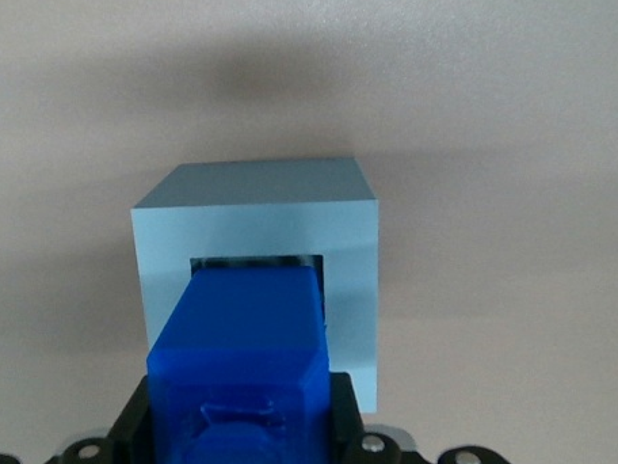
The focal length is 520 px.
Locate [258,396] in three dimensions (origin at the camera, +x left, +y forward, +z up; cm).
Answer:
(1.3, 13.2, -4.1)

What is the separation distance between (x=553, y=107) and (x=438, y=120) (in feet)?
0.18

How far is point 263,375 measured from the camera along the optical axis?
0.13 metres

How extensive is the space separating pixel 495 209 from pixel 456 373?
9.7 cm

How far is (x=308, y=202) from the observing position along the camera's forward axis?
189 millimetres

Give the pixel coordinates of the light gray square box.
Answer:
(256, 236)

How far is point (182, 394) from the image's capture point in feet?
0.43

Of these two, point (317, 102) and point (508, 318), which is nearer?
point (317, 102)

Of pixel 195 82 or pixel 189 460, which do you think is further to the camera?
pixel 195 82

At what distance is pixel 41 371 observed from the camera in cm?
29.9

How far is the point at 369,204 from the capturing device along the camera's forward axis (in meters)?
0.19

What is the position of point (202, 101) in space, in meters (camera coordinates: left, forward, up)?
(0.053, 0.253, 0.065)

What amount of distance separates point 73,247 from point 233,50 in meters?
0.14

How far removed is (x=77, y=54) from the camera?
245mm

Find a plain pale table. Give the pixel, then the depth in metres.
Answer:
(519,42), 0.248 metres

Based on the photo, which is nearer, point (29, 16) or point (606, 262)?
point (29, 16)

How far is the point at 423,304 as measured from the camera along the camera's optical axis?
0.29 meters

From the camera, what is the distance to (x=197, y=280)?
18.3cm

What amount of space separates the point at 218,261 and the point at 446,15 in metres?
0.16

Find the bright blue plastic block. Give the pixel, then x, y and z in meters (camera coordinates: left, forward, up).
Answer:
(240, 403), at (0.017, 0.132, -0.043)
